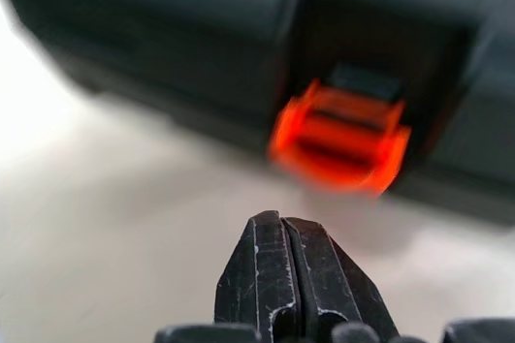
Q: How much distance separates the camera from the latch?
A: roughly 0.086 m
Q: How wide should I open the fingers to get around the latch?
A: roughly 0.029 m
